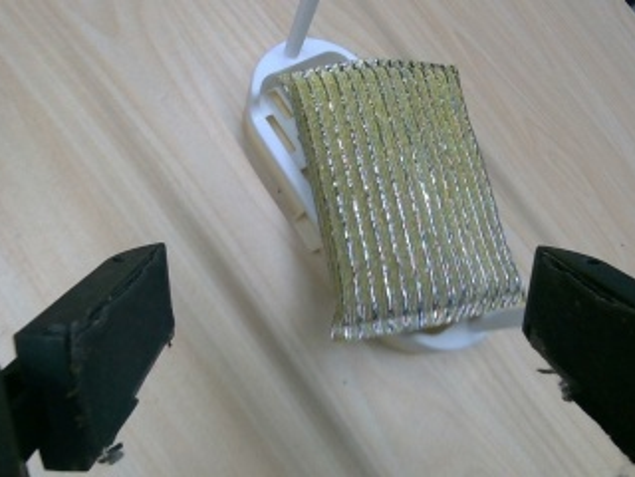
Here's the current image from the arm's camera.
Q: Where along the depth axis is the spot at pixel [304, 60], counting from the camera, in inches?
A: 9.0 in.
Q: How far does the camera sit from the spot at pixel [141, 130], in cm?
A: 20.7 cm.
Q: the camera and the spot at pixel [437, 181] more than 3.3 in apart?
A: Yes.
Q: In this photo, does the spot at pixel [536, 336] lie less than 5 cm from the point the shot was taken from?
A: No.
